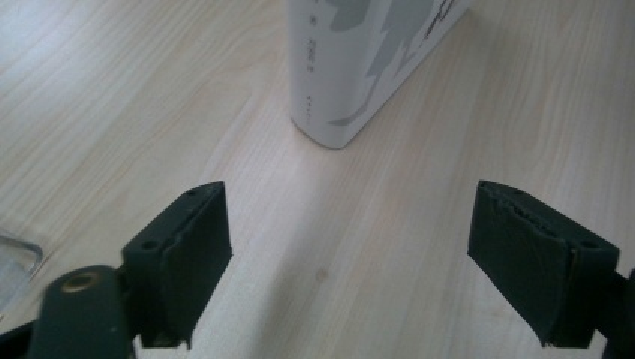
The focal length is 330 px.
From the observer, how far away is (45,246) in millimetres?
156

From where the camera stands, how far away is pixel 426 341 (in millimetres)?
146

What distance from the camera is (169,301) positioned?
6.7 centimetres

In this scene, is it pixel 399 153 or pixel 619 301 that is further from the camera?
pixel 399 153

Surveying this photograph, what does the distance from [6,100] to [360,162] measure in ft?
0.67

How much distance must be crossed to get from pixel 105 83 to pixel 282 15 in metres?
0.12

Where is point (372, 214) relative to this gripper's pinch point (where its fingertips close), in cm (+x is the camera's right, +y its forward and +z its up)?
(1.8, 5.4, -1.1)

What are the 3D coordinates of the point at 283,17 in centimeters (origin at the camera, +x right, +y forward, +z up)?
(-2.3, 21.6, 10.9)

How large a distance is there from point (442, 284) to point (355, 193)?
61 millimetres

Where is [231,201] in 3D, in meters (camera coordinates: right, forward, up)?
(-0.045, 0.168, -0.011)

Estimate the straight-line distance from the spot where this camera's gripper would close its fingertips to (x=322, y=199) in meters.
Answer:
0.06

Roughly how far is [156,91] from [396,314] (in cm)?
17.9

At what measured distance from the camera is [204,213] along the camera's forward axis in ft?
0.28

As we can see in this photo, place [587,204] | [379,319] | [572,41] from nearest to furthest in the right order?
[379,319] < [587,204] < [572,41]

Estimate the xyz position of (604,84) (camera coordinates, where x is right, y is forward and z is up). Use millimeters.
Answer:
(181, 204, 60)

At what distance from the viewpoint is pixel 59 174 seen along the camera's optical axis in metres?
0.17

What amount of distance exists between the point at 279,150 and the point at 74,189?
0.353 ft

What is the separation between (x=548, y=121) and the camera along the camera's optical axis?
19.3cm

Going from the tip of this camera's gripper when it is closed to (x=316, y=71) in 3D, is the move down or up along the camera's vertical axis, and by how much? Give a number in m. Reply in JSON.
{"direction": "up", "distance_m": 0.051}

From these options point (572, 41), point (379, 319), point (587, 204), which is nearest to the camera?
point (379, 319)

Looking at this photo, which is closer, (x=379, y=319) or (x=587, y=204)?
(x=379, y=319)

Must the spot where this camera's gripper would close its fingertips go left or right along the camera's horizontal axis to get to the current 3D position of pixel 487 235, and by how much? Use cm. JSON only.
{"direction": "right", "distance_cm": 3.8}

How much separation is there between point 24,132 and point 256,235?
143mm

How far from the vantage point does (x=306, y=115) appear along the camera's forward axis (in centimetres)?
16.2

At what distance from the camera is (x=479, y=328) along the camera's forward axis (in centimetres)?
14.9

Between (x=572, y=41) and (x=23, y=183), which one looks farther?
(x=572, y=41)

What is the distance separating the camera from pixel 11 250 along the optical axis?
0.504 ft
